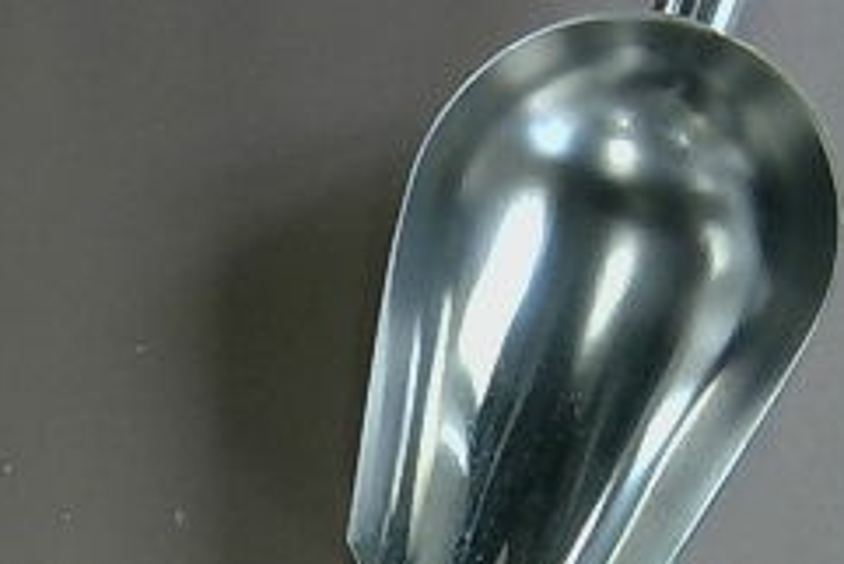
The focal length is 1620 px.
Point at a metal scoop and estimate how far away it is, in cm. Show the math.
Location: (604, 341)
Edges: (436, 120), (836, 209)
Size in pixels = √((836 − 436)² + (209 − 120)²) = 410 px
Real size ≈ 9.0 cm
Distance = focal length × real size / size in pixels = 1620 × 9.0 / 410 = 35.6 cm
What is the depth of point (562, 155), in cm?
37.5
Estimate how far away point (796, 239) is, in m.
0.36
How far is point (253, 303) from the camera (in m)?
0.40
